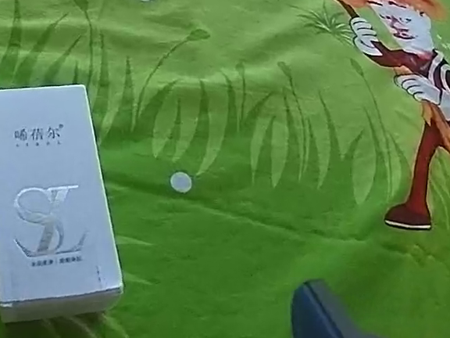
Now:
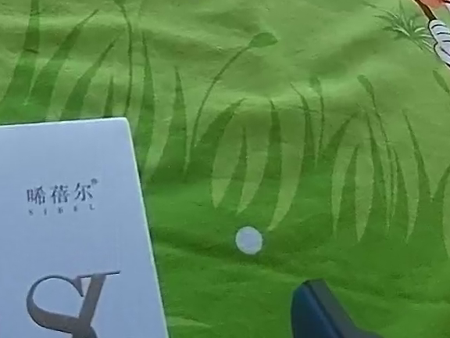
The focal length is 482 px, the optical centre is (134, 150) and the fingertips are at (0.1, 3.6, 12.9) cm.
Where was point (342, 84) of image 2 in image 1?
[263, 69]
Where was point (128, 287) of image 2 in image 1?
[84, 197]
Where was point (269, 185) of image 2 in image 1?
[198, 142]
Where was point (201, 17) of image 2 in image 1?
[148, 18]
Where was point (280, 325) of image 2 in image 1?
[207, 247]
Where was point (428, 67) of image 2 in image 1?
[345, 56]
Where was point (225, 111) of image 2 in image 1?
[163, 88]
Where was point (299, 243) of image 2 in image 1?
[223, 186]
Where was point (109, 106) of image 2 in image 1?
[74, 83]
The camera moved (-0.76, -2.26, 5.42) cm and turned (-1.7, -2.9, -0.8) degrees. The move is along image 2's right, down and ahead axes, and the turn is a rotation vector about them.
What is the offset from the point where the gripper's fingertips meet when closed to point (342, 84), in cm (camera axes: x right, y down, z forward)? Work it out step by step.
Match in image 1: (263, 69)
Lens distortion: too large to triangulate
Depth by eye: about 20.4 cm
Right of the camera: about 9.5 cm
Down from the camera: about -3.0 cm
Offset = (right, down, depth) - fingertips = (9.5, -3.0, 20.4) - (0.1, 3.6, 12.9) = (9.4, -6.6, 7.5) cm
Between the fingers? no
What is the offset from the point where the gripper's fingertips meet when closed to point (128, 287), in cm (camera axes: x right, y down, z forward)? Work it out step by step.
Match in image 1: (84, 197)
Lens distortion: small
Corrected for the turn = (84, 197) rotated by (1.7, 2.9, 0.8) degrees = (108, 182)
Disparity in y = 182 - 287 = -105 px
Pixels from centre = 182 - 150 = 32 px
Depth = (focal length * move down - pixels from centre * move ahead) / disparity = (482 * (-2.26) - 32 * 5.42) / (-105) = (-1089.32 - 173.44) / (-105) = -1262.76 / (-105) = 12.0 cm
Right of the camera = (x - centre x) * depth / focal length = (128 - 134) * 12.0 / 482 = -0.1 cm
Down from the camera = (y - centre y) * depth / focal length = (287 - 150) * 12.0 / 482 = 3.4 cm
Offset = (right, down, depth) - fingertips = (-0.1, 3.4, 12.0) - (0.1, 3.6, 12.9) = (-0.2, -0.2, -0.9) cm
Between the fingers? yes
